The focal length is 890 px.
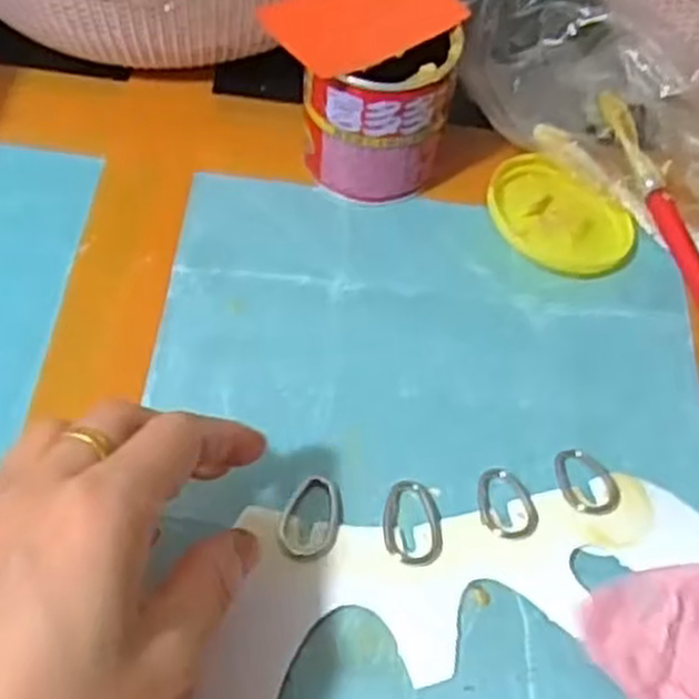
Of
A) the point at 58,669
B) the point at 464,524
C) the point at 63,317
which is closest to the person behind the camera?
the point at 58,669

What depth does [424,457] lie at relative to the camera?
341 mm

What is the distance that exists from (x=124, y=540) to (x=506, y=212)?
0.808 ft

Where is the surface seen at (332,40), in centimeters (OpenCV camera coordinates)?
(-0.7, -12.6, 36.2)

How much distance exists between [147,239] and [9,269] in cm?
6.0

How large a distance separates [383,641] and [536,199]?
212 mm

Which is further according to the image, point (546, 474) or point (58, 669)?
point (546, 474)

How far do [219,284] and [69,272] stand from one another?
0.064 metres

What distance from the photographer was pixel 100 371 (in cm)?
34.8

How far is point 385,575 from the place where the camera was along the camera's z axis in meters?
0.312

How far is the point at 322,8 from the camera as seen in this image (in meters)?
0.370

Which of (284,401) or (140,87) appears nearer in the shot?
(284,401)

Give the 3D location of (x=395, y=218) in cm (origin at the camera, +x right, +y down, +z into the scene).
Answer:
(2.1, -6.0, 40.8)

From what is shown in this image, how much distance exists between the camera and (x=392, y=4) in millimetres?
376

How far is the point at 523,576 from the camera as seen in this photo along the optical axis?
1.043ft

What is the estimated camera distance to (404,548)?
0.319 m

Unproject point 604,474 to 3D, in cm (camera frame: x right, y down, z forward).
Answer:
(9.6, 4.7, 34.0)

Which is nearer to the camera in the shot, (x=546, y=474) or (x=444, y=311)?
(x=546, y=474)

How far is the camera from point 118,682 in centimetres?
20.1

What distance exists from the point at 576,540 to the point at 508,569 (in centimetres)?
2.8

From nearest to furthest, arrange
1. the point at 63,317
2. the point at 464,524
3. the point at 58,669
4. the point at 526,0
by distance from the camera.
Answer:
the point at 58,669 < the point at 464,524 < the point at 63,317 < the point at 526,0

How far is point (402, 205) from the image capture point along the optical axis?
41.3 centimetres

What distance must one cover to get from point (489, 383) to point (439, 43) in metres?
0.142
